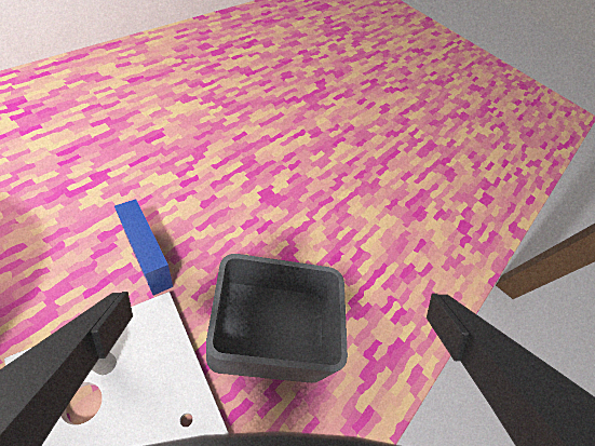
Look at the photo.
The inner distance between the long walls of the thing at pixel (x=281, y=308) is 0.092 meters.
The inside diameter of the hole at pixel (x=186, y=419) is 0.011 meters.
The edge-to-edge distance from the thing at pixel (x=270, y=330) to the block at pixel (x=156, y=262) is 0.050 meters.
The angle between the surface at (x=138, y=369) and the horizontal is 0 deg.
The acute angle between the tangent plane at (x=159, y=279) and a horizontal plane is 90 deg.
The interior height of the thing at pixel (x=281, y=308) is 0.062 meters.
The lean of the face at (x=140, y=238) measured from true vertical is 90 deg.
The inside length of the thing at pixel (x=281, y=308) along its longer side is 0.116 meters.
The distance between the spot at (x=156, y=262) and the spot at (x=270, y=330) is 0.141 meters.
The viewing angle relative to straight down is 37 deg.
